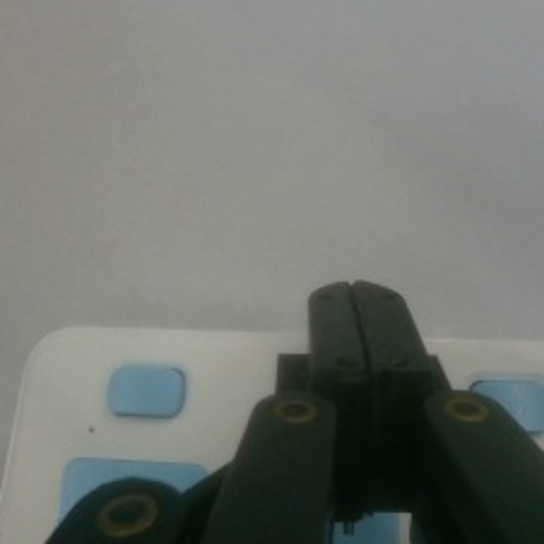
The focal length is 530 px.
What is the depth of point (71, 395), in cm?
12.5
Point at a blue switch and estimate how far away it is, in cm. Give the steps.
Position in the image: (148, 386)
Edges: (109, 388), (183, 393)
Size in the image = √((183 − 109)² + (393 − 388)²) = 74 px
Real size ≈ 1.8 cm
Distance = focal length × real size / size in the image = 530 × 1.8 / 74 = 12.9 cm
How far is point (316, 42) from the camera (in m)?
0.186
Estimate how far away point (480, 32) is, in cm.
18.4
